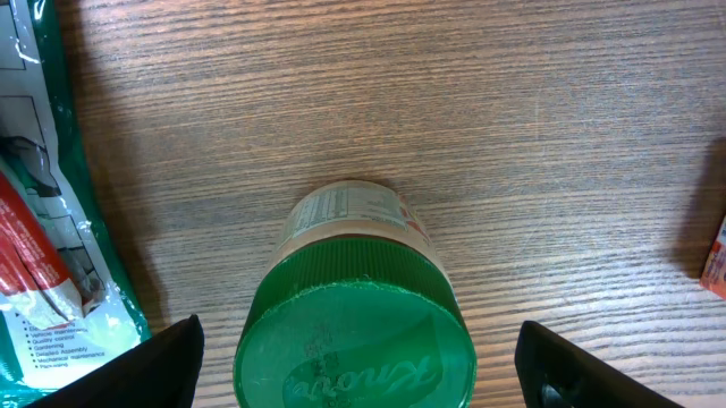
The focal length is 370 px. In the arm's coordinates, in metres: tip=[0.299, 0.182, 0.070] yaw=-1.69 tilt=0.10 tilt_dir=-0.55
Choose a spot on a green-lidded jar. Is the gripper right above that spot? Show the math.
Green-lidded jar: at (354, 329)
Where the gripper would land: (358, 338)
Offset right in the image ≈ -0.001 m
Offset up in the image ≈ 0.005 m
Image right, in the arm's axes = (cos(yaw), sin(yaw)) = (cos(-1.69), sin(-1.69)) = (-0.119, -0.993)
Image up, in the arm's axes = (-sin(yaw), cos(yaw)) = (0.993, -0.119)
Move = offset right × image right + offset up × image up = -0.001 × (-0.119, -0.993) + 0.005 × (0.993, -0.119) = (0.005, 0.000) m
Goal = tip + move = (0.299, 0.182) + (0.005, 0.000) = (0.304, 0.182) m
Distance to move = √(0.005² + 0.000²) = 0.005 m
Lined up (within 0.02 m)? 0.005 < 0.02, so yes
